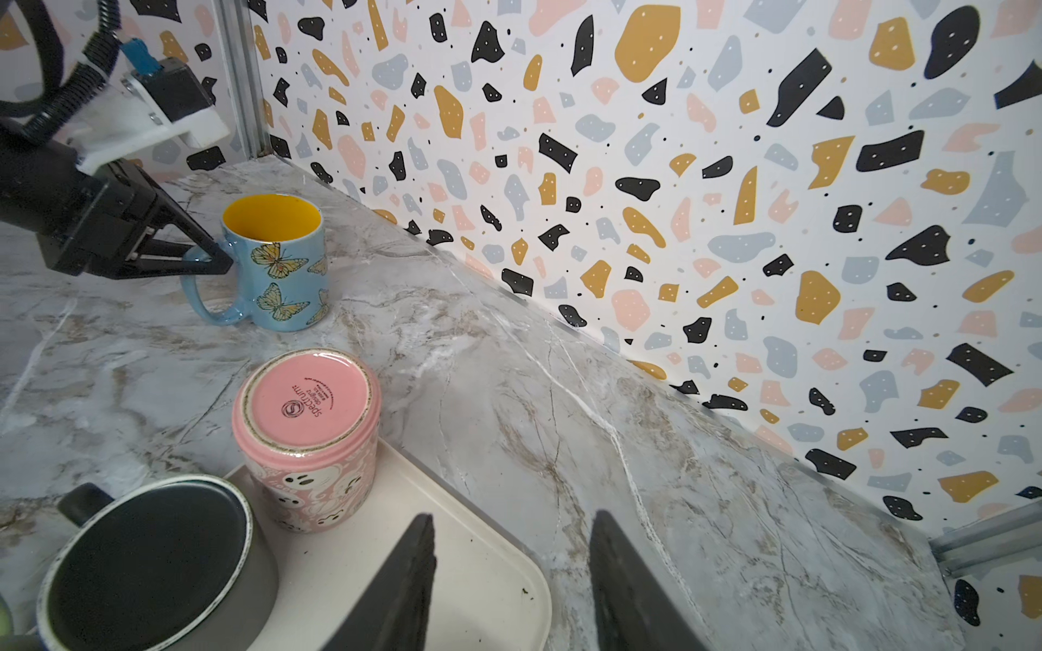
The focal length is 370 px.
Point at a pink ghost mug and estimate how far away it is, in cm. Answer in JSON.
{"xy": [305, 414], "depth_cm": 23.3}
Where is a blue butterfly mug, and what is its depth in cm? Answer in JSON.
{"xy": [284, 256], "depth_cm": 34.8}
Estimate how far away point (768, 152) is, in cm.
37.4
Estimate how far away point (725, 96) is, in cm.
36.7
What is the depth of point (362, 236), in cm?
56.0
